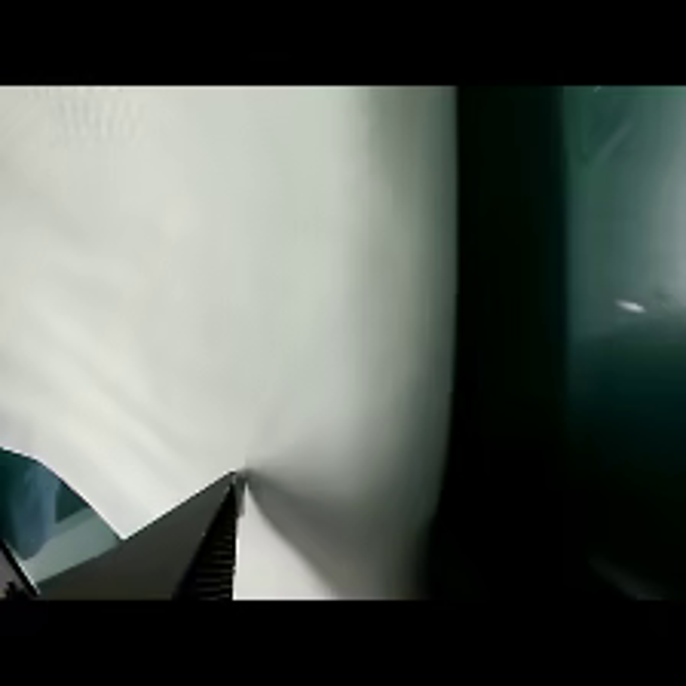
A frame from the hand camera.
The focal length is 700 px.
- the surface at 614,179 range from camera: 95 millimeters
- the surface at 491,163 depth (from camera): 107 millimeters
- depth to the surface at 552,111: 98 millimeters
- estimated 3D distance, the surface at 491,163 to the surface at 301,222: 40 millimeters
